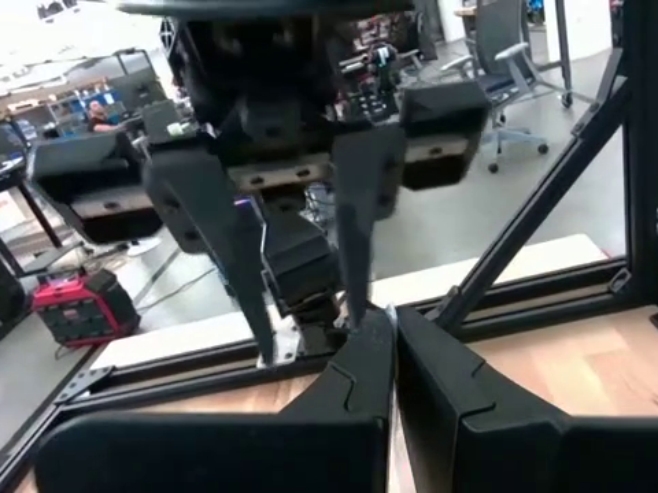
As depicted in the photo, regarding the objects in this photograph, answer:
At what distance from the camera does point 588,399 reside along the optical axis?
37.6cm

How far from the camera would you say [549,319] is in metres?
0.466

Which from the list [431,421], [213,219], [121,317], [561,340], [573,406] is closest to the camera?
[431,421]

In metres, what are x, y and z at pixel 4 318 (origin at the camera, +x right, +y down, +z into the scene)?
(-2.205, 0.491, 3.115)

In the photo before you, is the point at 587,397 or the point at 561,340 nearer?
the point at 587,397

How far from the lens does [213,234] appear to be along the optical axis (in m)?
0.167

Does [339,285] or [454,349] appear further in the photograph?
[339,285]

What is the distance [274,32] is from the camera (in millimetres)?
156

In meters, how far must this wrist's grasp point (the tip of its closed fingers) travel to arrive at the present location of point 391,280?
0.547

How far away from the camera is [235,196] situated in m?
0.176

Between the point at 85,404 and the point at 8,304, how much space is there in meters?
3.211

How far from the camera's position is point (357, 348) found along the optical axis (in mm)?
80

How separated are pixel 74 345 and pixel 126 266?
104.0 centimetres

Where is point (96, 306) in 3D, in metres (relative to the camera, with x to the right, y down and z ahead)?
(-1.236, 0.318, 2.423)

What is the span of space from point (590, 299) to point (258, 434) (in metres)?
0.513

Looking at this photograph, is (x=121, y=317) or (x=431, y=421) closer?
(x=431, y=421)

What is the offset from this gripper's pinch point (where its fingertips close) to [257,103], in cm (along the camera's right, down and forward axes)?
(-4.4, -7.7, 6.9)

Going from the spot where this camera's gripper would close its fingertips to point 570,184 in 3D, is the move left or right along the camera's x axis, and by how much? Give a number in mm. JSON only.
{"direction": "right", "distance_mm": 207}

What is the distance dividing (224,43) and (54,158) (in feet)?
0.255

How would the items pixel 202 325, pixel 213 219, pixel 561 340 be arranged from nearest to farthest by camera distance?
pixel 213 219
pixel 561 340
pixel 202 325

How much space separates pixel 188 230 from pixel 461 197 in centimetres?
278.2

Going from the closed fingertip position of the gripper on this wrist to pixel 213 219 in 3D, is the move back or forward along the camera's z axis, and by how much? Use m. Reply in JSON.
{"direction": "forward", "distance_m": 0.059}

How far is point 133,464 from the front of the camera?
0.036 metres

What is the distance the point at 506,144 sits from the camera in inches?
130.43

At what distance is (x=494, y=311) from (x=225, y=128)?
415mm

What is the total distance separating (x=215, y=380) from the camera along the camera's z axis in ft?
1.806

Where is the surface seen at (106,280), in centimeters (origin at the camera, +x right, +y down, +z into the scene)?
(-120.8, 18.3, 246.9)
